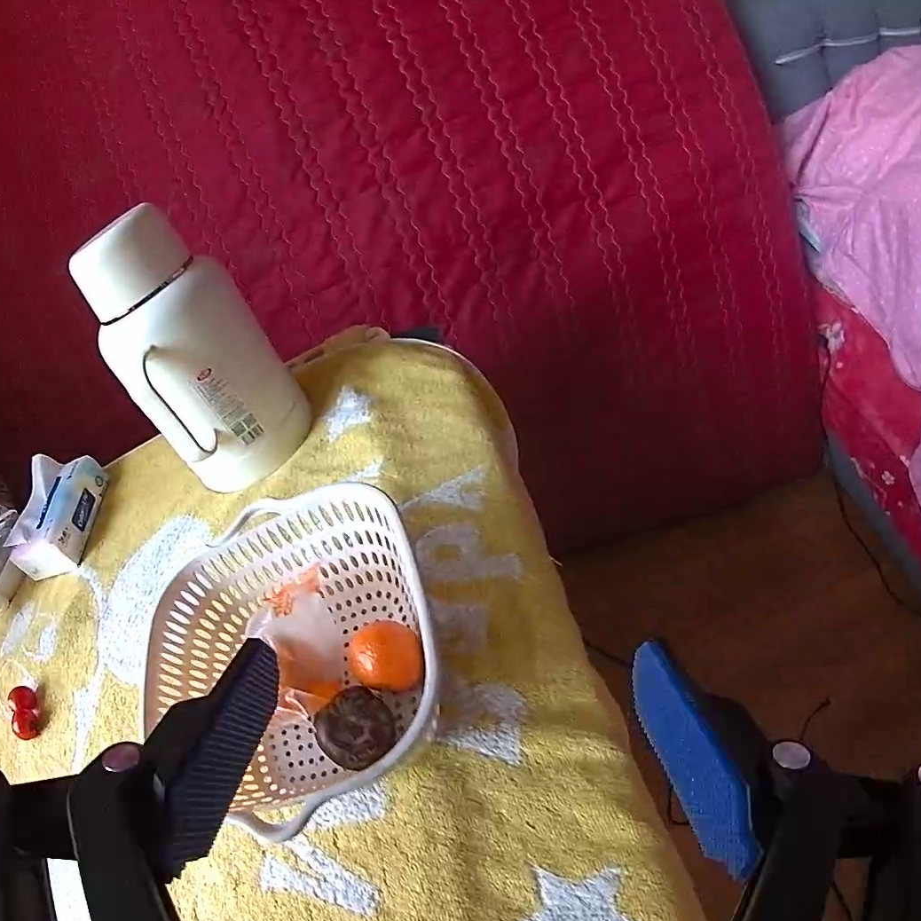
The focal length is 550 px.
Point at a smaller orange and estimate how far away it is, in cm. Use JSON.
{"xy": [385, 652], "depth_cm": 25.8}
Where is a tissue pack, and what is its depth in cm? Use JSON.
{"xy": [55, 524], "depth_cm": 45.0}
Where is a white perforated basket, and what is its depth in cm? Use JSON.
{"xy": [346, 528], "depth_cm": 30.3}
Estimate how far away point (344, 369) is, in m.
0.498
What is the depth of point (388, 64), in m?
0.646
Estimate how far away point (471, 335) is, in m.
0.878
